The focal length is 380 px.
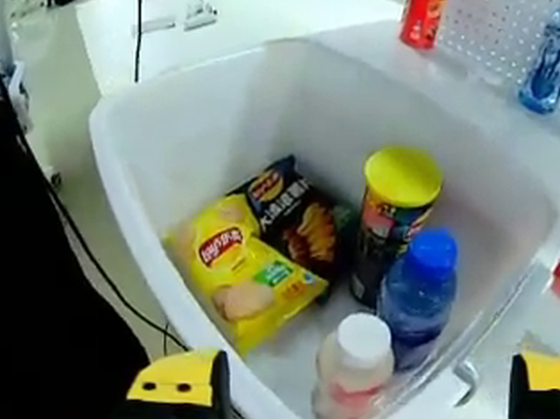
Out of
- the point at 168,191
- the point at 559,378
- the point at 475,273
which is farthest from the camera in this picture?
the point at 168,191

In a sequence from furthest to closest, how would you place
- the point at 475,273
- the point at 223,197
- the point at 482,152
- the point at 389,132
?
the point at 223,197
the point at 389,132
the point at 475,273
the point at 482,152

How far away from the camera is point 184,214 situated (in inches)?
20.40

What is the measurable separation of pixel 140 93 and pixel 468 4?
0.60m

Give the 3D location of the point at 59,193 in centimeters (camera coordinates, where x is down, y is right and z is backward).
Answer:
(-5.0, -112.0, -165.7)

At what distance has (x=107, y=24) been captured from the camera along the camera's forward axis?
1162 mm

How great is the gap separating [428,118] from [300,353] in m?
0.30

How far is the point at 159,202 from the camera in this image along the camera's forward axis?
0.48 metres

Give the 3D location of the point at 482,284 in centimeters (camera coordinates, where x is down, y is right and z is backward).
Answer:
(8.4, 20.8, -34.9)

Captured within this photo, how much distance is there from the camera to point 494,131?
0.44 meters

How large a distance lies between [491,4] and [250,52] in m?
0.47

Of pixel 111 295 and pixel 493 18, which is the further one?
pixel 111 295

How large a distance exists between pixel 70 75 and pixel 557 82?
3.04 metres

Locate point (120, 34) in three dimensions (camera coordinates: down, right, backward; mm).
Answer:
(-545, -561, -1074)

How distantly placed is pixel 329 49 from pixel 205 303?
1.138 feet

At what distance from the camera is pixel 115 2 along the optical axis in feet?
4.41

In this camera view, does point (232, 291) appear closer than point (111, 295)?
Yes

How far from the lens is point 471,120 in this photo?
1.510 ft

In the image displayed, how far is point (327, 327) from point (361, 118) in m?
0.26

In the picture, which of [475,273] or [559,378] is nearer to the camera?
[559,378]

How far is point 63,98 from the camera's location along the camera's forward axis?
225.6cm

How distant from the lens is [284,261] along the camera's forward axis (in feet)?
1.46

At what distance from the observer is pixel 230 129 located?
49.4cm
